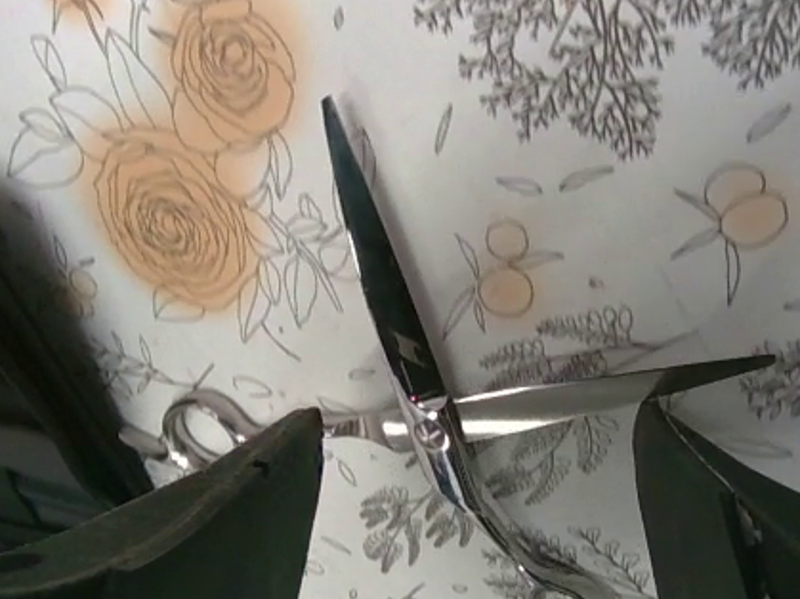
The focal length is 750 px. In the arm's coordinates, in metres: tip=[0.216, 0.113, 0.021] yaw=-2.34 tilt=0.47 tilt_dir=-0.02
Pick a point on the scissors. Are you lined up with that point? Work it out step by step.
Scissors: pixel (428, 424)
Spot straight below the gripper: (497, 395)
Gap right in the image ≈ -0.015 m
Gap up in the image ≈ -0.008 m
Image right, in the arm's axes = (cos(yaw), sin(yaw)) = (cos(-2.34), sin(-2.34)) = (-0.696, -0.718)
Image up, in the arm's axes = (-sin(yaw), cos(yaw)) = (0.718, -0.696)
Move = gap right * image right + gap up * image up = -0.015 * (-0.696, -0.718) + (-0.008) * (0.718, -0.696) = (0.005, 0.016) m
Goal = tip + move = (0.216, 0.113) + (0.005, 0.016) = (0.221, 0.129) m
Distance to move = sqrt(0.005^2 + 0.016^2) = 0.017 m
Lined up (within 0.02 m)? 0.017 < 0.02, so yes
